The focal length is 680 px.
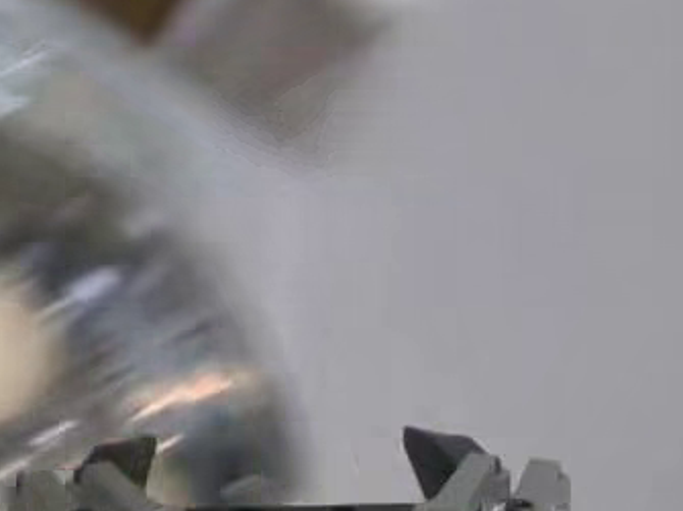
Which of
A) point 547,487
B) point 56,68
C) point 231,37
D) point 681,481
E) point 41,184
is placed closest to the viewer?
point 547,487

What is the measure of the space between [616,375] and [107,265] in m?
0.375

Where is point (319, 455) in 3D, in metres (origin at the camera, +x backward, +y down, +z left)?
(-0.617, 0.185, 0.022)

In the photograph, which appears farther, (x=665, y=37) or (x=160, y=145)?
(x=160, y=145)

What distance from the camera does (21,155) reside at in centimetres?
31.4

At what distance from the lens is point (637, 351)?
1.678 feet

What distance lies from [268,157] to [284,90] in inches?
3.92

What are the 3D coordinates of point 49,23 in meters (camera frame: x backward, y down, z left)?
(-0.677, -0.238, 0.299)

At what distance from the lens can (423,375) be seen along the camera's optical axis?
25.02 inches

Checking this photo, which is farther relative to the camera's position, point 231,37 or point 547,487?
point 231,37

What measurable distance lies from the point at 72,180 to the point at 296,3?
550 mm

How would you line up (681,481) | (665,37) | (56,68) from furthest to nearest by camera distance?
(56,68), (665,37), (681,481)

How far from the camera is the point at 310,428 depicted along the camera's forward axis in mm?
626

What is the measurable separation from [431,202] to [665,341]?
0.258 metres

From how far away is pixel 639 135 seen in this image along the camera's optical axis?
555 millimetres

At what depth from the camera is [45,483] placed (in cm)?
15.9

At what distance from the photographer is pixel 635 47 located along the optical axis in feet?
1.899

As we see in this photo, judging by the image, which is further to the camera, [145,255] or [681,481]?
[681,481]

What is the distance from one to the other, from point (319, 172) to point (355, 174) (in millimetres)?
58

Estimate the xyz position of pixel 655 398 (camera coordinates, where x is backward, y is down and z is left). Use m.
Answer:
(-0.491, 0.101, -0.218)

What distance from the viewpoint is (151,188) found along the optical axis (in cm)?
65.2

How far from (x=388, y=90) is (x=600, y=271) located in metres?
0.332

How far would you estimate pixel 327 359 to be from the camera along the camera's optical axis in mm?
688
